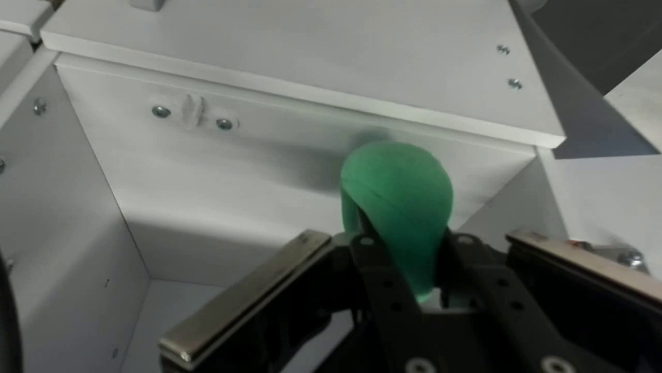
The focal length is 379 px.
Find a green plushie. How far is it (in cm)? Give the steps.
Pixel: (400, 182)
Endpoints: (342, 205), (445, 230)
Size in pixels = √((445 − 342)² + (230 − 205)²) = 106 px
True size ≈ 4.4 cm
Distance from the camera = focal length × true size ÷ size in pixels = 379 × 4.4 ÷ 106 = 15.7 cm
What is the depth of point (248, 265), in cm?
33.9
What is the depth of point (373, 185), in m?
0.146
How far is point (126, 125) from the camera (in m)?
0.196
